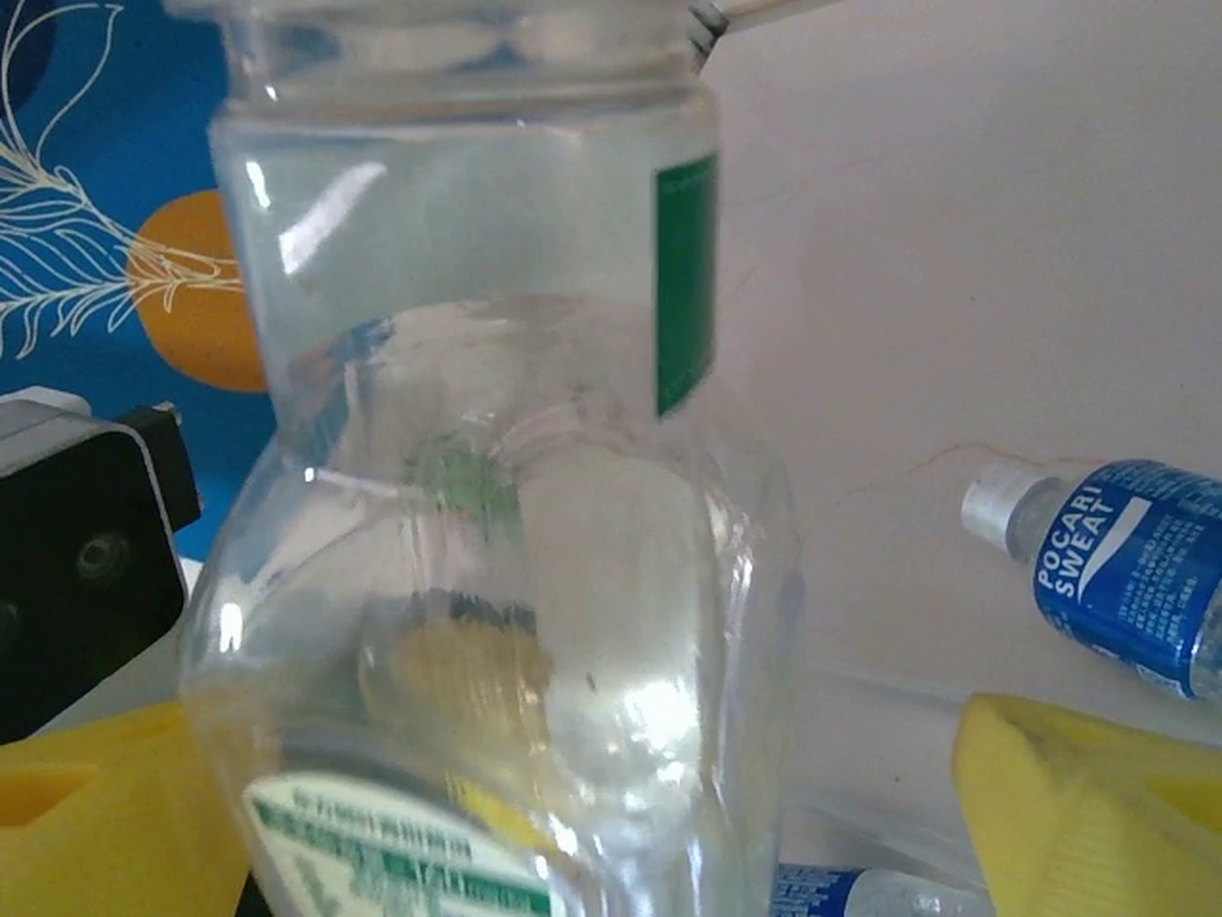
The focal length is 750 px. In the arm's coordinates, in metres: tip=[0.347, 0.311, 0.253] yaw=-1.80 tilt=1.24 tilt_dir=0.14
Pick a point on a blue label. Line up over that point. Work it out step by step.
Blue label: at (1131, 554)
Where the gripper would land: (1183, 884)
Offset right in the picture ~ 0.033 m (as if seen from straight overhead; perspective puts the point's pixel left of the landing spot)
Offset up in the picture ~ 0.075 m
Picture right, in the arm's axes = (cos(yaw), sin(yaw)) = (cos(-1.80), sin(-1.80)) = (-0.227, -0.974)
Picture up, in the arm's axes = (-sin(yaw), cos(yaw)) = (0.974, -0.227)
Move = offset right * picture right + offset up * picture up = 0.033 * (-0.227, -0.974) + 0.075 * (0.974, -0.227) = (0.066, -0.049) m
New position = tip + move = (0.347, 0.311) + (0.066, -0.049) = (0.413, 0.262) m
Length of the move = sqrt(0.066**2 + (-0.049)**2) = 0.082 m
Lined up before the move (within 0.02 m)? 0.082 >= 0.02, so no
